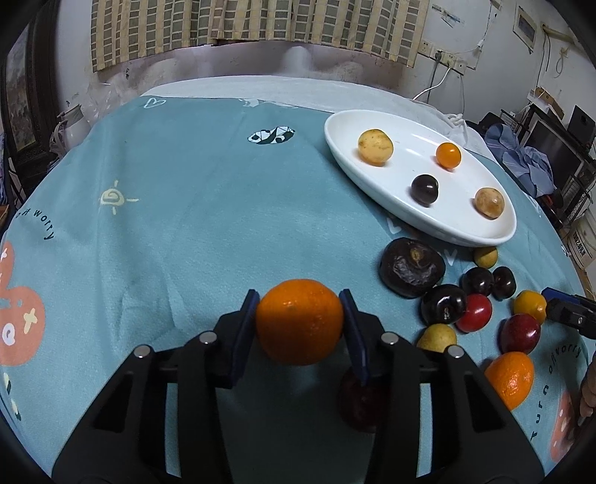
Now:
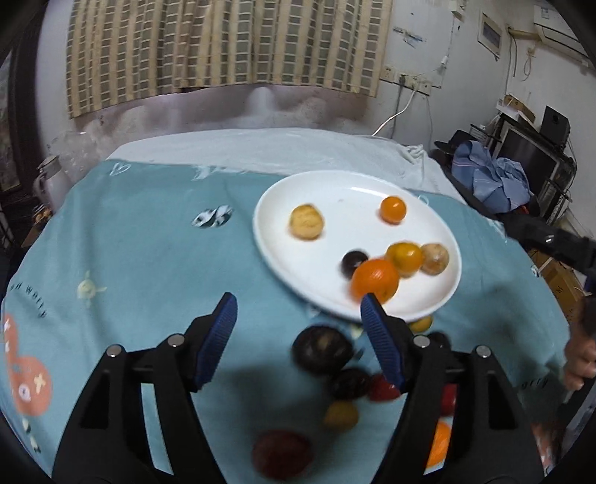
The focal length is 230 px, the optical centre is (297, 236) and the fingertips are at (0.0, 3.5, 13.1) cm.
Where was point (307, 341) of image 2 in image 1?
[399, 250]
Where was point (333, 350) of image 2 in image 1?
[428, 262]
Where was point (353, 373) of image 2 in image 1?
[451, 289]
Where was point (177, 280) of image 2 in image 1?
[236, 187]
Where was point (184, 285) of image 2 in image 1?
[245, 192]
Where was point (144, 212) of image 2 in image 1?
[188, 131]
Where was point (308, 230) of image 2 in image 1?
[379, 152]
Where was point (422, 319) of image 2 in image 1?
[489, 251]
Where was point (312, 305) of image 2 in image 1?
[394, 219]
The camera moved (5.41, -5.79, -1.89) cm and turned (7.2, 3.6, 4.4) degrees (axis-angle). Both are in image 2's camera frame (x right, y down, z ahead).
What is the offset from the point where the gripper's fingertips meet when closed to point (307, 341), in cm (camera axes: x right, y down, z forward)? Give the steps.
Match in image 1: (399, 250)
Lens distortion: too large to triangulate
Depth by eye ~ 16.1 cm
Right of the camera ~ 0.7 cm
Down from the camera ~ 8.0 cm
From the fingertips = (right, down, depth) - fingertips = (0.7, 8.0, 16.1) - (0.0, 3.5, 13.1) = (0.7, 4.5, 3.0) cm
Is that point where the fingertips would close? no
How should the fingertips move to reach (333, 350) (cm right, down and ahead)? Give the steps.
Match in image 1: (428, 262)
Lens distortion: too large to triangulate
Depth by eye ~ 15.6 cm
Right of the camera ~ 2.7 cm
Down from the camera ~ 8.6 cm
From the fingertips = (right, down, depth) - fingertips = (2.7, 8.6, 15.6) - (0.0, 3.5, 13.1) = (2.7, 5.1, 2.5) cm
Is that point where the fingertips would close? no
